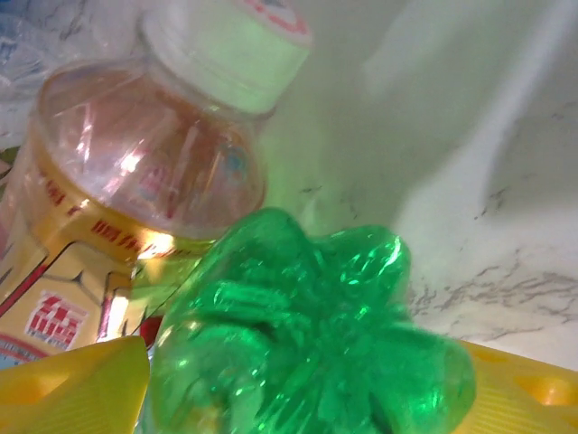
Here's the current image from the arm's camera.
<question>Tell me how far it is between the surface at (x=480, y=372) and the surface at (x=319, y=19). Use centimeters.</question>
<answer>Straight line: 8.9 centimetres.</answer>
<question>Using depth, how far is the surface at (x=545, y=355) from the surface at (x=36, y=382) (centimeters)?</question>
<answer>Close to 12.2 centimetres.</answer>
<question>Report the depth value at the surface at (x=319, y=19). Use centimeters.</question>
<answer>It's about 8.9 centimetres away.</answer>
<question>Along the viewing direction, how far away is the surface at (x=405, y=271) (centimeters)?</question>
<answer>Depth: 10.1 centimetres.</answer>
<question>In this picture, how far from the camera is the surface at (x=545, y=355) (centimeters)?</question>
<answer>It's 9.4 centimetres away.</answer>
